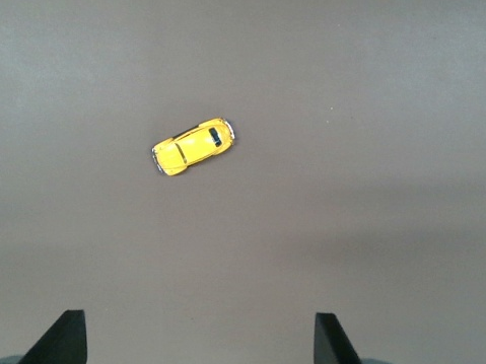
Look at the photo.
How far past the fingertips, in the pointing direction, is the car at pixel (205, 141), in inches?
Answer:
14.2 inches
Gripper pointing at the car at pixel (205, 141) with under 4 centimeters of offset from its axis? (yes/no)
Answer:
no
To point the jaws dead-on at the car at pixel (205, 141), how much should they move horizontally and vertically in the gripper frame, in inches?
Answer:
0.7 inches left and 2.7 inches up
